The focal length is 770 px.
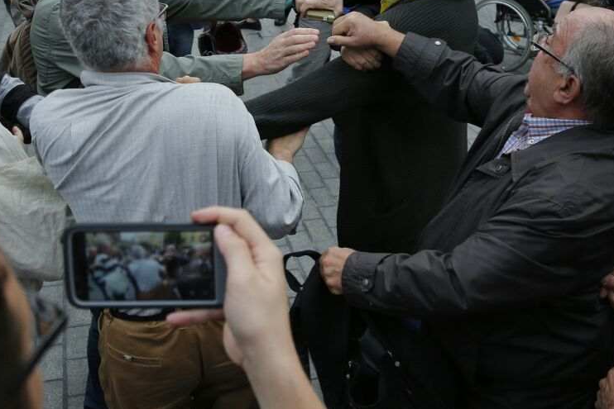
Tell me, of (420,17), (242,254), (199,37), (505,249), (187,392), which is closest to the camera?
(242,254)

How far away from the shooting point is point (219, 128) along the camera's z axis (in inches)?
79.9

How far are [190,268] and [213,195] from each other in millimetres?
734

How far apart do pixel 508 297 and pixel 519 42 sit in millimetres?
6093

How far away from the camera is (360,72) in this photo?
2.65 meters

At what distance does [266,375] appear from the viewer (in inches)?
45.3

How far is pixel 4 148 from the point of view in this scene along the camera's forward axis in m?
2.44

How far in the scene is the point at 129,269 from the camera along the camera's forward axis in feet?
4.64

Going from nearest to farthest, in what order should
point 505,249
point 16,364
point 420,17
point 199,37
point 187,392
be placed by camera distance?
1. point 16,364
2. point 505,249
3. point 187,392
4. point 420,17
5. point 199,37

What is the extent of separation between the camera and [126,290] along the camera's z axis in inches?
56.3

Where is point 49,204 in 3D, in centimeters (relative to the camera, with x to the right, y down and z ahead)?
(-75, 0, 227)

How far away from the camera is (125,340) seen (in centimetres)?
220

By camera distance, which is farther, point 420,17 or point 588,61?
point 420,17

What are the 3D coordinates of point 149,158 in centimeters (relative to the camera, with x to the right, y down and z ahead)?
(-41, -12, 203)

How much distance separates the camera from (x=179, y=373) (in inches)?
87.4

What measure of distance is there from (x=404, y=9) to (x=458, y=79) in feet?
1.15

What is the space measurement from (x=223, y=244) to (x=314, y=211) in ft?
12.5

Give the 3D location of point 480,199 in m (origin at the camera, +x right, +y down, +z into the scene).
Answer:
(0.50, -0.02, 2.17)

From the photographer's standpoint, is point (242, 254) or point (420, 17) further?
point (420, 17)

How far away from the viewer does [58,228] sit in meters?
2.28

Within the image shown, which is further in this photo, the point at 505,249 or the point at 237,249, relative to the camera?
the point at 505,249

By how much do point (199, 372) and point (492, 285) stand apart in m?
0.88

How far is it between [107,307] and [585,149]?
4.33ft
